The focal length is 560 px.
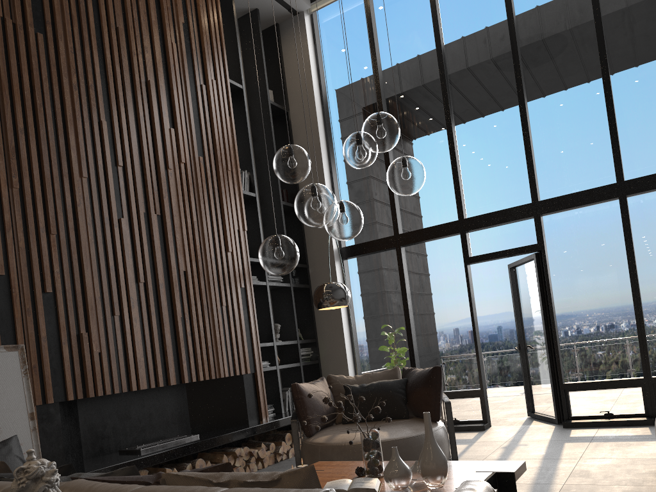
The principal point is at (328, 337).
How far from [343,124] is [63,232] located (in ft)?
14.6

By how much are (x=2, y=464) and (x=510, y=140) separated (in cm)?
608

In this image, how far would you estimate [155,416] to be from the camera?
556 centimetres

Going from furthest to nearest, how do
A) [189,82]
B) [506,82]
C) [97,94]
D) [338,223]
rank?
[506,82] → [189,82] → [97,94] → [338,223]

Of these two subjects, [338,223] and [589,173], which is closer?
[338,223]

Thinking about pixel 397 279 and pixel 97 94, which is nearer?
pixel 97 94

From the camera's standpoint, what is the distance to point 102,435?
5.04 metres

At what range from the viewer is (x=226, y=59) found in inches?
253

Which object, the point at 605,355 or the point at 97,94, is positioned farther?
the point at 605,355

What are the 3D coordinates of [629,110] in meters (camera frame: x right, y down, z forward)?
(3.15, -2.37, 5.85)

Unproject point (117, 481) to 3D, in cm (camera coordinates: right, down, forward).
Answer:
(-71, 49, 190)

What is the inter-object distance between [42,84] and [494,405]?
7.15 metres

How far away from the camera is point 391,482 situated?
2.95m

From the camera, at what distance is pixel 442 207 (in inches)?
274

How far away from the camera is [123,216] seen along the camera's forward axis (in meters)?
4.95

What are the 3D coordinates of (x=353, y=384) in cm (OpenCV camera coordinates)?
(27, 49, 576)

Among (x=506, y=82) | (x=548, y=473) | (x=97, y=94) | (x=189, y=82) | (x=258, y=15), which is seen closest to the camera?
(x=548, y=473)

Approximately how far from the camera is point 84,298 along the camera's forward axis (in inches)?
179

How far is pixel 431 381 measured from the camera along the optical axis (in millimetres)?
5071

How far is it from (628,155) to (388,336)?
3391mm

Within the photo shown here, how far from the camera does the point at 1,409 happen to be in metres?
3.81

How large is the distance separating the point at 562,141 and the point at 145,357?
16.3 ft

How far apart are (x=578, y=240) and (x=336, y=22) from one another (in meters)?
4.43
